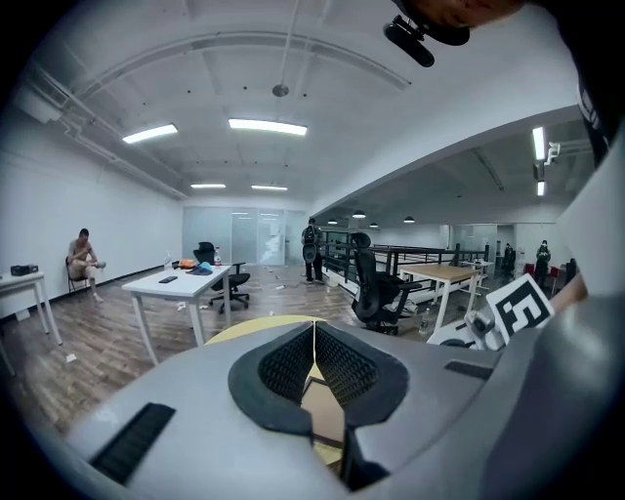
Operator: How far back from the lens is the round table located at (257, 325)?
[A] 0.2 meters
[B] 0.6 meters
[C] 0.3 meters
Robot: [B] 0.6 meters
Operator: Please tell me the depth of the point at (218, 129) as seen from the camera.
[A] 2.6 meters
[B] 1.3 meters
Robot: [A] 2.6 meters
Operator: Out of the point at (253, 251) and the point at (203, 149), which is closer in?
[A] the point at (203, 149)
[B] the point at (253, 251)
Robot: [A] the point at (203, 149)
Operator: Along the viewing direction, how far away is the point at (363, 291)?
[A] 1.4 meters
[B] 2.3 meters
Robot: [A] 1.4 meters
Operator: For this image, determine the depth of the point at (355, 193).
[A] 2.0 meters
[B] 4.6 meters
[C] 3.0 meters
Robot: [C] 3.0 meters
